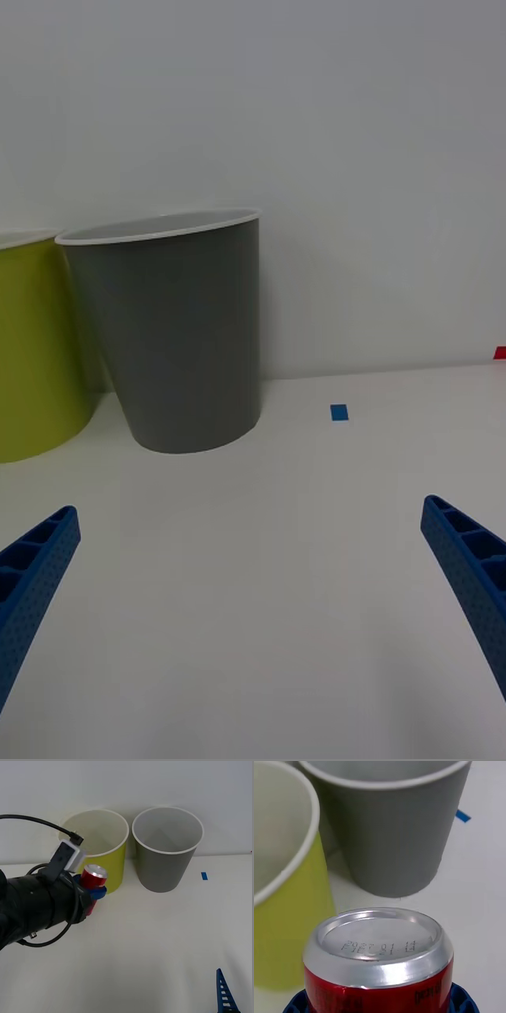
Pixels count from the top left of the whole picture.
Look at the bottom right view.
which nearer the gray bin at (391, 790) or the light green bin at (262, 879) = gray bin
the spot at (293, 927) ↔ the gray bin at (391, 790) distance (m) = 0.155
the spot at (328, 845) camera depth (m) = 0.485
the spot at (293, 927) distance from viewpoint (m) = 0.257
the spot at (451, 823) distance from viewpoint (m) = 0.360
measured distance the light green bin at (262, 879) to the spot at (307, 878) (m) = 0.196
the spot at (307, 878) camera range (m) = 0.237
